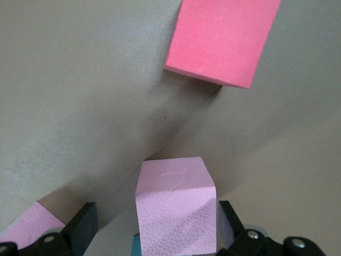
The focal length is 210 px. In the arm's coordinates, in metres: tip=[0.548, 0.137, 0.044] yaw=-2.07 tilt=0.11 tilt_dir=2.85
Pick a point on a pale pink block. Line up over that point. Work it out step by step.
Pale pink block: pixel (175, 208)
Going straight down, the gripper lands at: (158, 203)
Offset right in the picture ≈ 0.014 m
Offset up in the picture ≈ 0.004 m
Picture right, in the arm's axes = (cos(yaw), sin(yaw)) = (cos(-2.07), sin(-2.07)) = (-0.479, -0.878)
Picture up, in the arm's axes = (-sin(yaw), cos(yaw)) = (0.878, -0.479)
Move = offset right · picture right + offset up · picture up = 0.014 · (-0.479, -0.878) + 0.004 · (0.878, -0.479) = (-0.003, -0.014) m
Goal = tip + move = (0.548, 0.137) + (-0.003, -0.014) = (0.545, 0.123) m
Distance to move = √((-0.003)² + (-0.014)²) = 0.014 m
Lined up already (within 0.02 m)? 0.014 < 0.02, so yes
